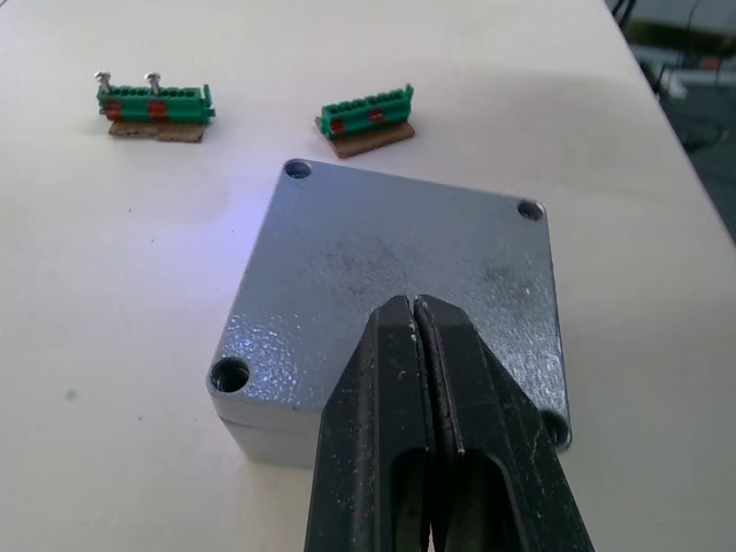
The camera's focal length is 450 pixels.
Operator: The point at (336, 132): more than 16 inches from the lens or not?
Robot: No.
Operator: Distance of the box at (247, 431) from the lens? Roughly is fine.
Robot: Approx. 4 inches.
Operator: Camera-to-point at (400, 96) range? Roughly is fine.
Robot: Approx. 8 inches.
